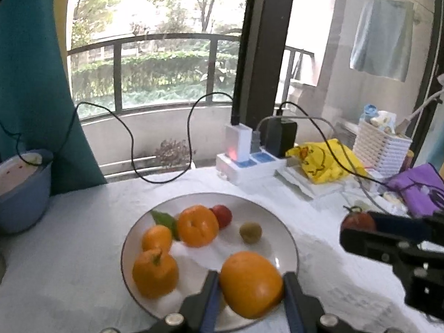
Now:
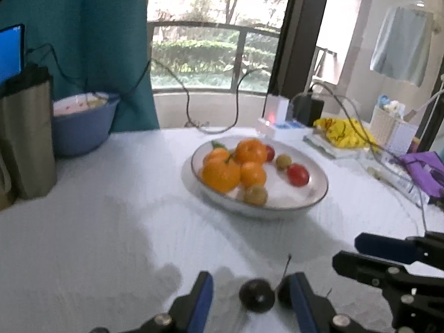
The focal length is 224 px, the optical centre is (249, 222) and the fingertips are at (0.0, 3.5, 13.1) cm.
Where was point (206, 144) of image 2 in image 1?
[147, 215]
